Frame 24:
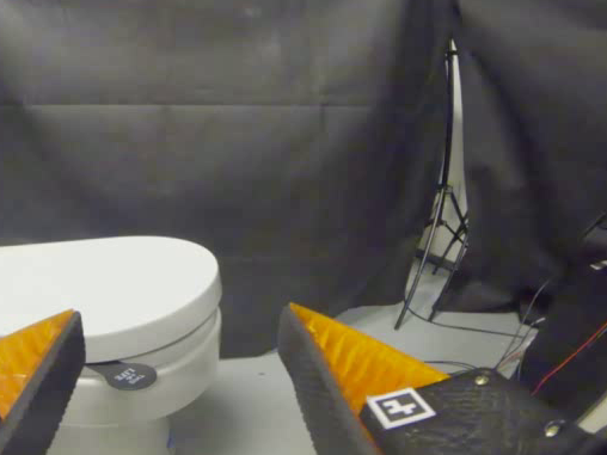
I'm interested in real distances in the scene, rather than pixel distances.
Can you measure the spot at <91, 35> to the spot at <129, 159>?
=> around 33.0cm
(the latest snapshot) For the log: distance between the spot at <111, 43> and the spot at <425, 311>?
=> around 127.5cm
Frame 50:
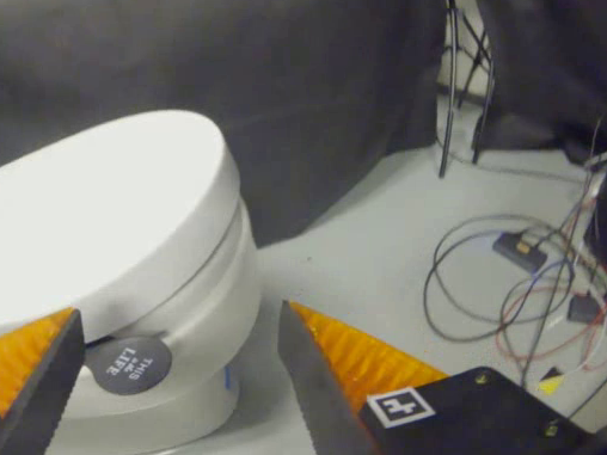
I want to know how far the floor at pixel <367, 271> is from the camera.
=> around 81.8cm
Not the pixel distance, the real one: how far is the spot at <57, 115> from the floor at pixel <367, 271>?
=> around 69.8cm
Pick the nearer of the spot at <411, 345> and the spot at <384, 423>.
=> the spot at <384, 423>
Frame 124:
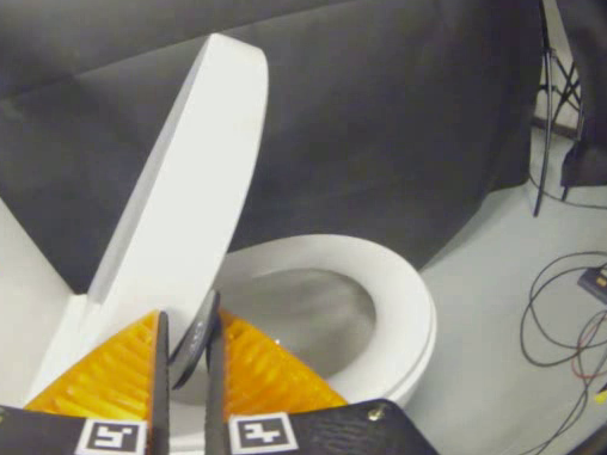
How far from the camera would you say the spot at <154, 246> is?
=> around 13.0cm
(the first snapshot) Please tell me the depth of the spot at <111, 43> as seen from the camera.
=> around 66.1cm
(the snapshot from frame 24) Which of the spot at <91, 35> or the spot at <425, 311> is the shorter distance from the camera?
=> the spot at <91, 35>
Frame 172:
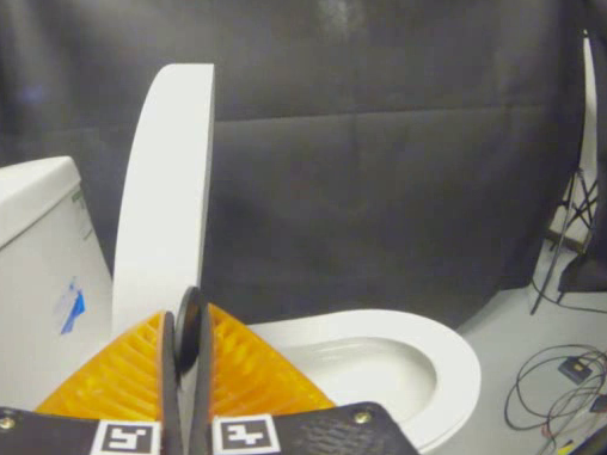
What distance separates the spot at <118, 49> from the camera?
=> around 56.0cm
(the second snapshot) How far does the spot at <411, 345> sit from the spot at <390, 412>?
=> around 63.1cm
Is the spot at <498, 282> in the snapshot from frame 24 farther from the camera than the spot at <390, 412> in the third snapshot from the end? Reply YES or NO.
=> YES
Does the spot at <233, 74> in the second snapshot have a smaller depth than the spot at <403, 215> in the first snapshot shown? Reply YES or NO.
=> YES
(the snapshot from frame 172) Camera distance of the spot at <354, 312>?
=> around 51.3cm
